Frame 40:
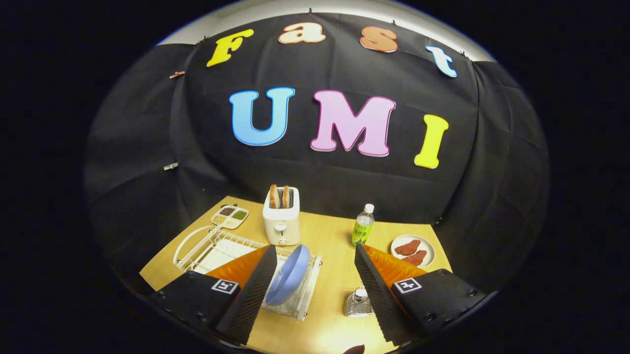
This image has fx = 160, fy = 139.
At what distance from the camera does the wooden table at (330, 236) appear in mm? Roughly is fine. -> About 604 millimeters from the camera.
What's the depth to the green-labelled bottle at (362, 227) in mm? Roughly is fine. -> That's 489 millimeters.
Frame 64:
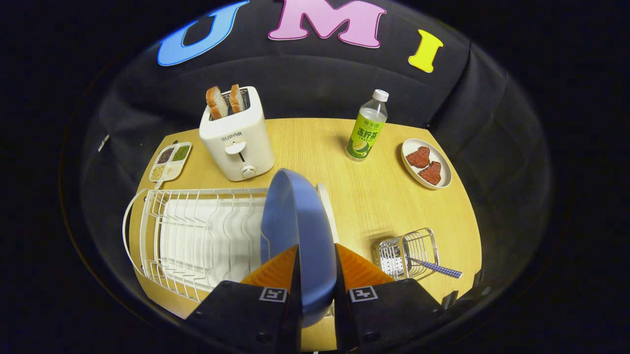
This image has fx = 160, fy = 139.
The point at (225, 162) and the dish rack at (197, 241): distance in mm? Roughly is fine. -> Just about 198 millimeters.
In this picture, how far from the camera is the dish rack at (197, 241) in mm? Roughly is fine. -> It's 239 millimeters away.
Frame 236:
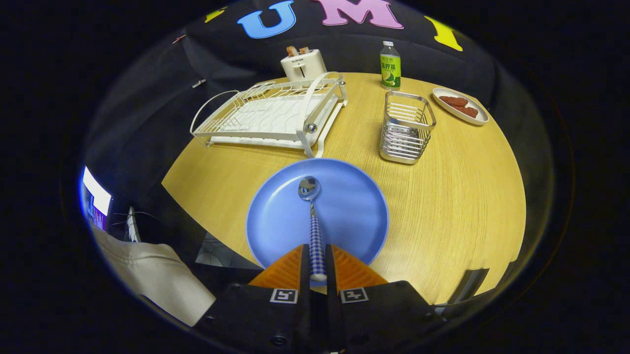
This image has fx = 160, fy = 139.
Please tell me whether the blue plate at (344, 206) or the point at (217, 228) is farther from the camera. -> The point at (217, 228), it's more distant.
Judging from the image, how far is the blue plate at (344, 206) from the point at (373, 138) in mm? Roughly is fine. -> They're about 167 millimeters apart.
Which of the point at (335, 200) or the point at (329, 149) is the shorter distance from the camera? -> The point at (335, 200) is nearer.
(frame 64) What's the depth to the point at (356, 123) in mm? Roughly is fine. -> About 321 millimeters.
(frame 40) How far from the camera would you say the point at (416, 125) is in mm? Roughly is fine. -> Its depth is about 586 millimeters.
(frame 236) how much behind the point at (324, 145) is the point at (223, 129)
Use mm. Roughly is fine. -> by 142 millimeters
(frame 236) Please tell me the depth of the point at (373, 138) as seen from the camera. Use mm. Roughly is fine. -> 288 millimeters.
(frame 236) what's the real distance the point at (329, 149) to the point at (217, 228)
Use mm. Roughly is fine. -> I get 279 millimeters.
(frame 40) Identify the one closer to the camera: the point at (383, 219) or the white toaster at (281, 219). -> It looks like the white toaster at (281, 219) is nearer.
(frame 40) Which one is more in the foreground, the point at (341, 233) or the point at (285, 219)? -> Should be the point at (285, 219).
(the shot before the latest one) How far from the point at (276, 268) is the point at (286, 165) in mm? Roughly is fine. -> About 310 millimeters.
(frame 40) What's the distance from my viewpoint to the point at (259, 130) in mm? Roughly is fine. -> Depth: 658 millimeters.
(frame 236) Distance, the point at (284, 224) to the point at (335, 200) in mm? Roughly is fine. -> roughly 86 millimeters
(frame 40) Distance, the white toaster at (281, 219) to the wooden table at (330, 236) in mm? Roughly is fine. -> Looks like 236 millimeters.
